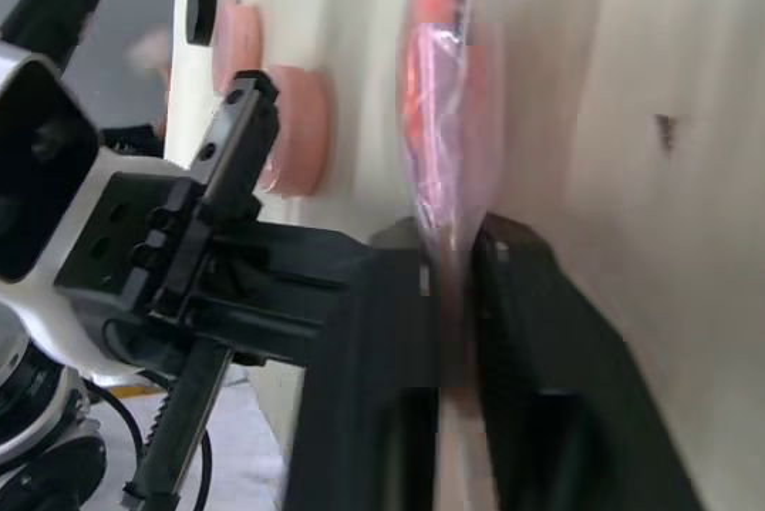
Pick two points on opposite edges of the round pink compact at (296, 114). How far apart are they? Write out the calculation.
Real span ≈ 5.1 cm
Edges: (291, 197), (300, 68)
Span in pixels = √((300 - 291)² + (197 - 68)²) = 129 px
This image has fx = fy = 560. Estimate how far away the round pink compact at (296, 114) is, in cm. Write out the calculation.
Depth = focal length · real span / span in pixels = 560 · 5.1 / 129 = 22.1 cm
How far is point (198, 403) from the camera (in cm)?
13.6
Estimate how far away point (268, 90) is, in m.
0.165
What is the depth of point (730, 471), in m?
0.073
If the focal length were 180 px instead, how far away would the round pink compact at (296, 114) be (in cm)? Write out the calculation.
Depth = focal length · real span / span in pixels = 180 · 5.1 / 129 = 7.1 cm
